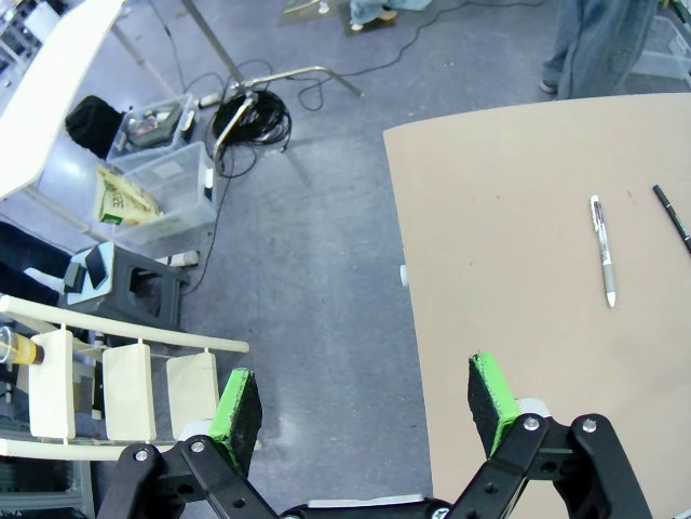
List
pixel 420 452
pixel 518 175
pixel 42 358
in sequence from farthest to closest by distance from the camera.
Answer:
pixel 420 452
pixel 42 358
pixel 518 175

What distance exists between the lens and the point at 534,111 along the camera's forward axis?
491 millimetres

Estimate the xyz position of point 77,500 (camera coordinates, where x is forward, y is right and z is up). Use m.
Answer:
(1.227, -1.205, -1.059)

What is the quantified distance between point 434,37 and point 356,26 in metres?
0.45

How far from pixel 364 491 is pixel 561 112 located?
1.25 m

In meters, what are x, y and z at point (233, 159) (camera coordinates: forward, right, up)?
(1.817, -0.543, 0.513)

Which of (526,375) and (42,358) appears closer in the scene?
(526,375)

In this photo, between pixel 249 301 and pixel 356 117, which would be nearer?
pixel 249 301

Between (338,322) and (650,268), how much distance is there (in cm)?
112.5

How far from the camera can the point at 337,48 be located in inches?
75.16

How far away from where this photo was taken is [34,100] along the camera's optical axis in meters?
1.08

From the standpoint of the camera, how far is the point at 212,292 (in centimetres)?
159.3

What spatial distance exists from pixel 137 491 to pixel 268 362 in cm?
141.0

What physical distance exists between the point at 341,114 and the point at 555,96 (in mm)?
1002

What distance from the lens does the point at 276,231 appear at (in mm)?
1606

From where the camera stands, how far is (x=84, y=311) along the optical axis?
119.0 cm

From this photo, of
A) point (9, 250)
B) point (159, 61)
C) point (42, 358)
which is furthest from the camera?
point (159, 61)

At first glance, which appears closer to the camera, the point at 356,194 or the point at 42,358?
the point at 42,358

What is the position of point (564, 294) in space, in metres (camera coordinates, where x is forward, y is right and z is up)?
(0.405, 0.255, -0.035)

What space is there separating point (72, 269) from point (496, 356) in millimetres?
1428

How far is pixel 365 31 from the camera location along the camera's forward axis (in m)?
1.90

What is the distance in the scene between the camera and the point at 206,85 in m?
2.13

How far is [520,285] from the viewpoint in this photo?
16.65 inches
